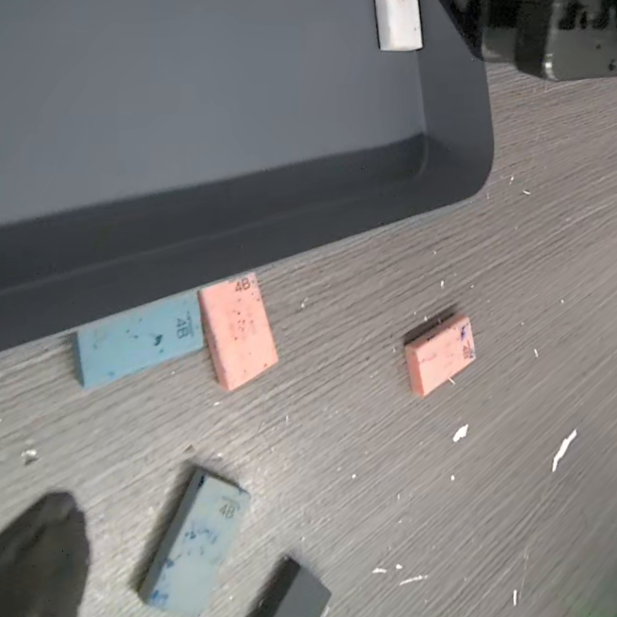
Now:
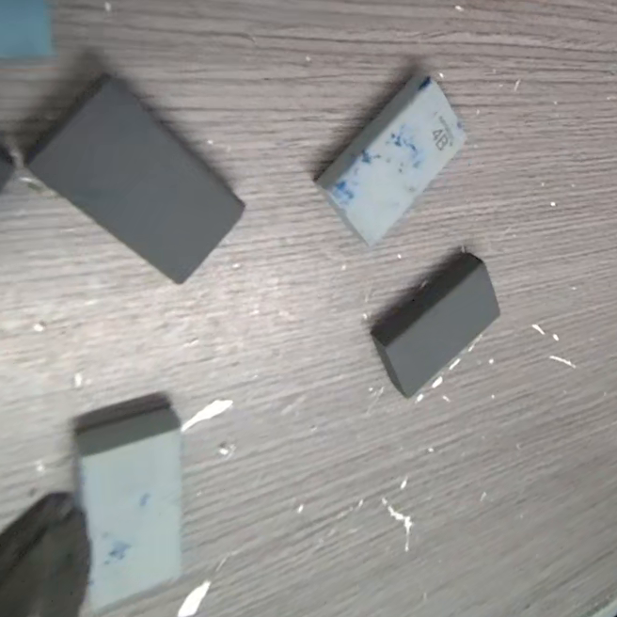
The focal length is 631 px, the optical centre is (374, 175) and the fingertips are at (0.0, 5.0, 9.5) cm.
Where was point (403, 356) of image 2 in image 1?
out of view
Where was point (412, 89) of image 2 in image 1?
[193, 490]
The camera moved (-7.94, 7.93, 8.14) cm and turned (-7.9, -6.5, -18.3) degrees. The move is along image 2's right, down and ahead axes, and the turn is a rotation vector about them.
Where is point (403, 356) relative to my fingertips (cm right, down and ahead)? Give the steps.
In image 1: out of view, so can't triangulate
Depth ≈ 20.5 cm
Right of the camera ≈ 0.9 cm
Down from the camera ≈ 5.5 cm
From the fingertips = (right, down, depth) - fingertips = (0.9, 5.5, 20.5) - (0.0, 5.0, 9.5) = (0.9, 0.5, 11.0) cm
Would the fingertips close on that exact spot? no
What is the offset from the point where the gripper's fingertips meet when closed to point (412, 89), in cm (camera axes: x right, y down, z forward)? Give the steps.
In image 1: (193, 490)
Lens distortion: small, but non-square pixels can throw off triangulation
Depth ≈ 18.2 cm
Right of the camera ≈ 1.1 cm
Down from the camera ≈ -2.3 cm
From the fingertips = (right, down, depth) - fingertips = (1.1, -2.3, 18.2) - (0.0, 5.0, 9.5) = (1.1, -7.3, 8.7) cm
Would the fingertips close on that exact spot? no
